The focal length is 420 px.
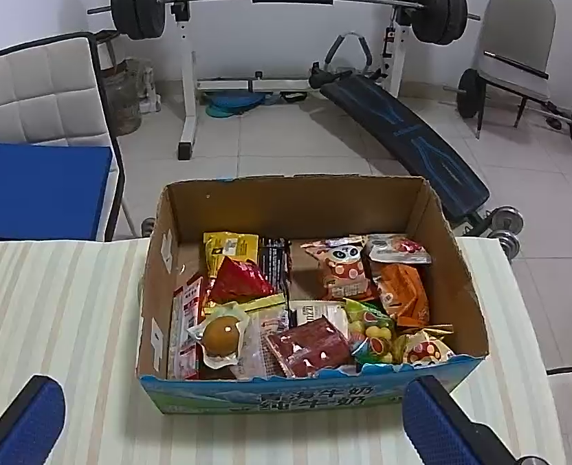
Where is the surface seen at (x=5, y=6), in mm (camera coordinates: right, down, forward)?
(-874, -760, 1000)

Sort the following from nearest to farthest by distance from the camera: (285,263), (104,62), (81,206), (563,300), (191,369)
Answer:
(191,369) → (285,263) → (81,206) → (563,300) → (104,62)

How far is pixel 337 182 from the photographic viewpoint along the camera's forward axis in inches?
20.60

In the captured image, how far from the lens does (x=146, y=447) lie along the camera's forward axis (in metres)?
0.393

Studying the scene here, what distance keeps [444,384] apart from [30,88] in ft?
3.786

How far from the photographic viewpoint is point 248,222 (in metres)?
0.555

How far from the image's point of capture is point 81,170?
98.4cm

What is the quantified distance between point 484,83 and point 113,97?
1862 mm

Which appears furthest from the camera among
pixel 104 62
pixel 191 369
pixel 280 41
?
pixel 280 41

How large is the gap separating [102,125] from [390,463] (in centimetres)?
104.6

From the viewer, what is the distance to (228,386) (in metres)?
0.350

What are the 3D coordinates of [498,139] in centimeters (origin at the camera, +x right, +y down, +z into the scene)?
(120.7, -52.9, 213.2)

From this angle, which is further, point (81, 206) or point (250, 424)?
point (81, 206)

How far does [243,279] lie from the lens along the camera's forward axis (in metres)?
0.454

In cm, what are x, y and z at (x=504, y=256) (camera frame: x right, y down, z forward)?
(34.3, 3.3, 59.7)

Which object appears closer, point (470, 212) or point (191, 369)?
point (191, 369)

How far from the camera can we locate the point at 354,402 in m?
0.416

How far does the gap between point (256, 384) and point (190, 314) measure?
0.144 meters

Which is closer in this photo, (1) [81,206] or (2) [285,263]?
(2) [285,263]

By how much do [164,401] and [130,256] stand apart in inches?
9.85

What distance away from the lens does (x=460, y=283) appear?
0.441m

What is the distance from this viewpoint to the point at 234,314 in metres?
0.446

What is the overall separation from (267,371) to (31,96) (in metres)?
1.011
